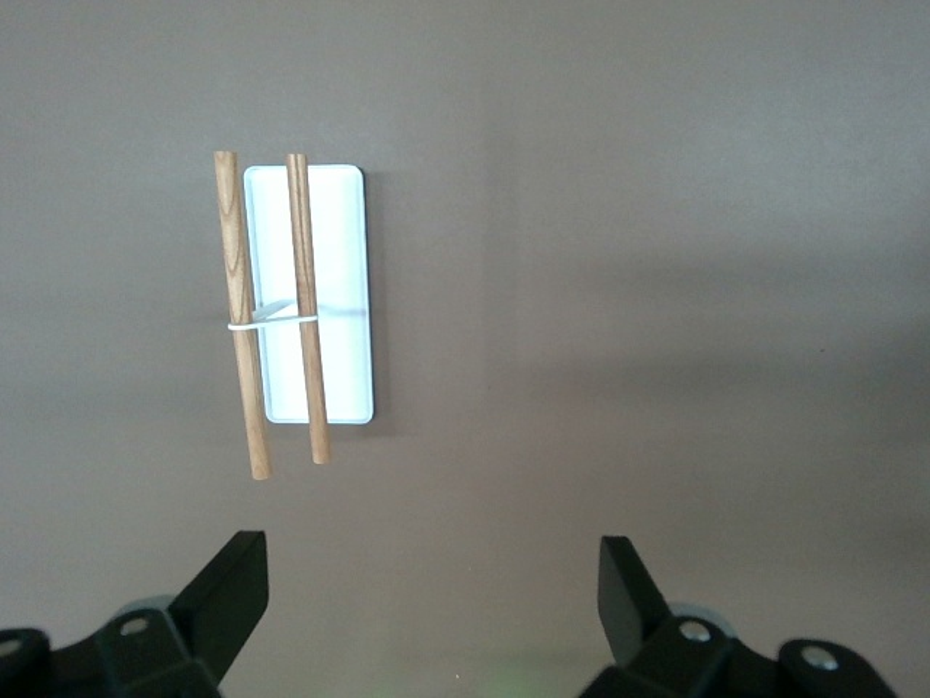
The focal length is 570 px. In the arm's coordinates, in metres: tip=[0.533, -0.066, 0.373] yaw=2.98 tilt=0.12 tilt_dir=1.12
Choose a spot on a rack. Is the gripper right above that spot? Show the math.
Rack: at (332, 298)
Where the gripper would land: (471, 342)
Gap right in the picture ≈ -0.129 m
Gap up in the picture ≈ 0.043 m
Picture right, in the arm's axes = (cos(yaw), sin(yaw)) = (cos(2.98), sin(2.98)) = (-0.987, 0.161)
Picture up, in the arm's axes = (-sin(yaw), cos(yaw)) = (-0.161, -0.987)
Move = gap right * picture right + gap up * picture up = -0.129 * (-0.987, 0.161) + 0.043 * (-0.161, -0.987) = (0.120, -0.063) m
New position = tip + move = (0.533, -0.066) + (0.120, -0.063) = (0.653, -0.129) m
Length of the move = sqrt(0.120^2 + (-0.063)^2) = 0.136 m
Lined up (within 0.02 m)? 0.136 >= 0.02, so no
